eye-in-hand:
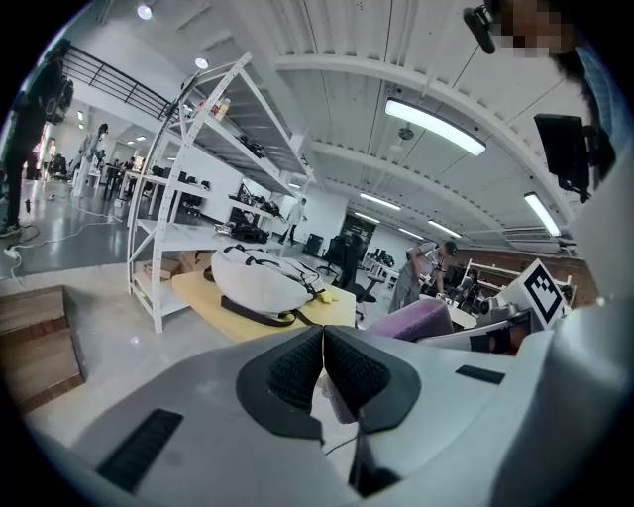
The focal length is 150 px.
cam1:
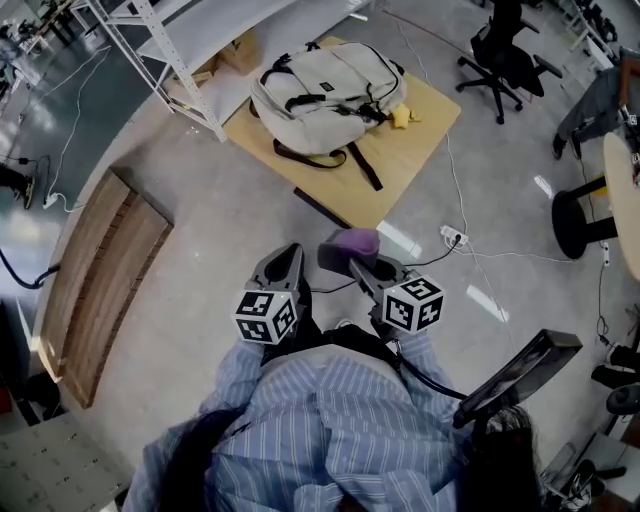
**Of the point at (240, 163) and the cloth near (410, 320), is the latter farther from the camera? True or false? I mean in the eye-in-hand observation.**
false

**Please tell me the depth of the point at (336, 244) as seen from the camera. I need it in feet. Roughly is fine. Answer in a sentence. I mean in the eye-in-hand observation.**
That's 15 feet.

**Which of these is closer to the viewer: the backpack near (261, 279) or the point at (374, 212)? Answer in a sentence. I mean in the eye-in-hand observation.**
It's the backpack near (261, 279).

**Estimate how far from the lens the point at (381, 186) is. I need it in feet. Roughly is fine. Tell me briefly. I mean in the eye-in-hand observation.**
13 feet from the camera.

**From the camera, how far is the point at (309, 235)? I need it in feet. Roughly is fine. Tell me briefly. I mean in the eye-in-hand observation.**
Around 18 feet.

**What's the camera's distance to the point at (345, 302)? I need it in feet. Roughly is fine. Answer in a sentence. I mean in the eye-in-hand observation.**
It's 2 feet away.

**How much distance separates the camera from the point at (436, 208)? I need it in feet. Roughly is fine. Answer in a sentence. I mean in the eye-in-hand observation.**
The depth is 12 feet.

